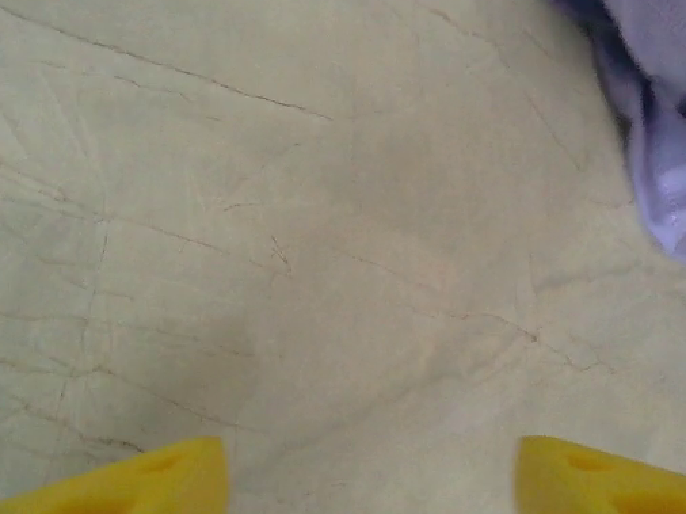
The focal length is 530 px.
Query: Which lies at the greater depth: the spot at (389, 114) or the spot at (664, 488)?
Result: the spot at (389, 114)
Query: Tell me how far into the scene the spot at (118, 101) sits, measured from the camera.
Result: 4.7 inches
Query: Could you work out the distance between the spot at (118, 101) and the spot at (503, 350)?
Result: 5.4 inches
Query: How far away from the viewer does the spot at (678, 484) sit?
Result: 2.7 inches
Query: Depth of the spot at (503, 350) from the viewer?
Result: 7.0 inches
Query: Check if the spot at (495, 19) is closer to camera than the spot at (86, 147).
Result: nope
